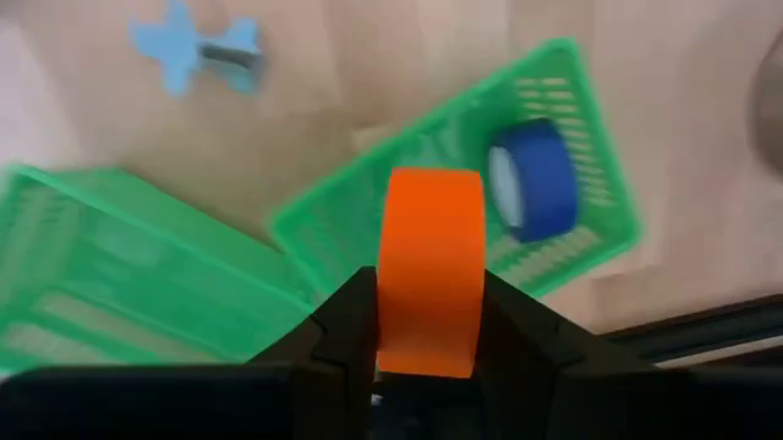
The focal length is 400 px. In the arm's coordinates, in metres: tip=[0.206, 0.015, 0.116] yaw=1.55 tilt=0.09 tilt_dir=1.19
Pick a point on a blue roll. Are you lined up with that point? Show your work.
Blue roll: pixel (534, 177)
Going straight down, the gripper lands at: (428, 288)
Offset right in the image ≈ 0.063 m
Offset up in the image ≈ 0.008 m
Image right, in the arm's axes = (cos(yaw), sin(yaw)) = (cos(1.55), sin(1.55)) = (0.021, 1.000)
Image up, in the arm's axes = (-sin(yaw), cos(yaw)) = (-1.000, 0.021)
Move = offset right · image right + offset up · image up = 0.063 · (0.021, 1.000) + 0.008 · (-1.000, 0.021) = (-0.007, 0.063) m
Target = tip + move = (0.206, 0.015) + (-0.007, 0.063) = (0.199, 0.078) m
Length of the move = √((-0.007)² + 0.063²) = 0.063 m
Lined up (within 0.02 m)? 0.063 ≥ 0.02, so no
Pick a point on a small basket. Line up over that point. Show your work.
Small basket: pixel (609, 202)
Going straight down, the gripper lands at: (428, 288)
Offset right in the image ≈ 0.108 m
Offset up in the image ≈ -0.008 m, ignoring height (the point only appears above the landing spot because of the viewpoint)
Image right, in the arm's axes = (cos(yaw), sin(yaw)) = (cos(1.55), sin(1.55)) = (0.021, 1.000)
Image up, in the arm's axes = (-sin(yaw), cos(yaw)) = (-1.000, 0.021)
Move = offset right · image right + offset up · image up = 0.108 · (0.021, 1.000) + (-0.008) · (-1.000, 0.021) = (0.010, 0.108) m
Target = tip + move = (0.206, 0.015) + (0.010, 0.108) = (0.216, 0.123) m
Length of the move = √(0.010² + 0.108²) = 0.108 m
Lined up before the move (within 0.02 m)? 0.108 ≥ 0.02, so no
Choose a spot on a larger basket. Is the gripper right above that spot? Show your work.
Larger basket: pixel (110, 287)
Going straight down, the gripper lands at: (428, 288)
Offset right in the image ≈ -0.171 m
Offset up in the image ≈ -0.071 m
Image right, in the arm's axes = (cos(yaw), sin(yaw)) = (cos(1.55), sin(1.55)) = (0.021, 1.000)
Image up, in the arm's axes = (-sin(yaw), cos(yaw)) = (-1.000, 0.021)
Move = offset right · image right + offset up · image up = -0.171 · (0.021, 1.000) + (-0.071) · (-1.000, 0.021) = (0.067, -0.172) m
Target = tip + move = (0.206, 0.015) + (0.067, -0.172) = (0.273, -0.157) m
Length of the move = √(0.067² + (-0.172)²) = 0.185 m
Lined up (within 0.02 m)? 0.185 ≥ 0.02, so no
